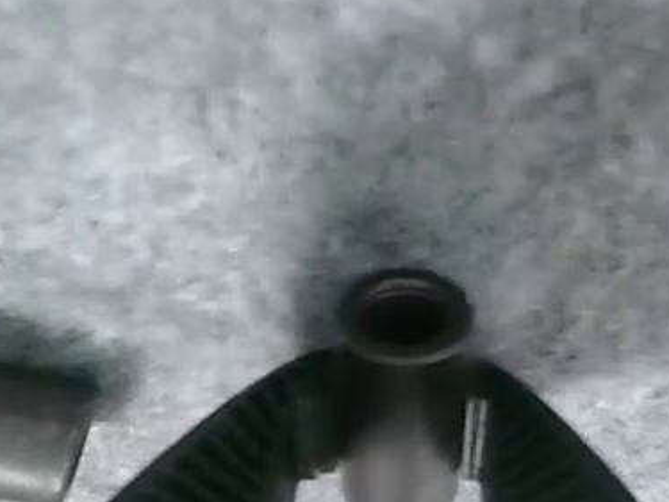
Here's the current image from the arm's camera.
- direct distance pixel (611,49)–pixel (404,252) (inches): 1.5
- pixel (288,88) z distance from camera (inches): 3.7
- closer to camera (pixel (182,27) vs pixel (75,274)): pixel (182,27)
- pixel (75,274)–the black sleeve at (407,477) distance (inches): 2.1
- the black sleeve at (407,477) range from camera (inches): 4.5
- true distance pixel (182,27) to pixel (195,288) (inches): 1.5
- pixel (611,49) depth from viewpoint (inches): 3.4
